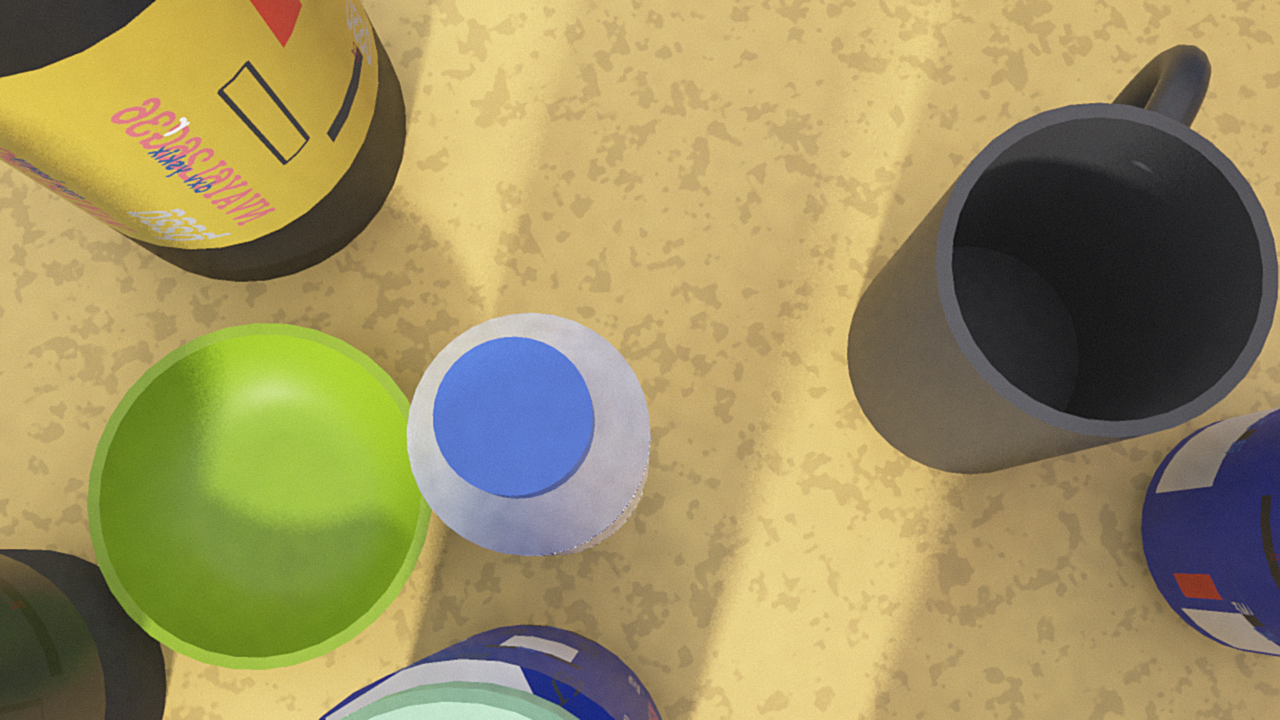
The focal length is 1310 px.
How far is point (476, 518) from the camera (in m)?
0.268
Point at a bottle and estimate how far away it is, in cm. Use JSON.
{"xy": [530, 436], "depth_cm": 24.5}
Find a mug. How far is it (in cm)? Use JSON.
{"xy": [1071, 286], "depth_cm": 34.7}
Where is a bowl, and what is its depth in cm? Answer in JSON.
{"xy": [257, 497], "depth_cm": 35.1}
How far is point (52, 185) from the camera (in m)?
0.277
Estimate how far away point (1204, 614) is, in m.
0.326
